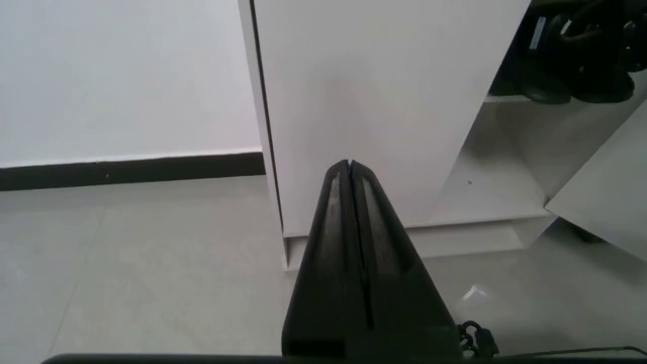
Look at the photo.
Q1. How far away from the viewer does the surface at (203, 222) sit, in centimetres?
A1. 56.5

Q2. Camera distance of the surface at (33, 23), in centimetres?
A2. 41.2

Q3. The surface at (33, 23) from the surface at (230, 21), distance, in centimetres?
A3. 24.4

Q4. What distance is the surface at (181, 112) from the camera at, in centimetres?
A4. 52.2

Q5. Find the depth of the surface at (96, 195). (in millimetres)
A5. 593

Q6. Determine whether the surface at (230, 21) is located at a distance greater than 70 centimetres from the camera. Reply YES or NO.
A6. NO.

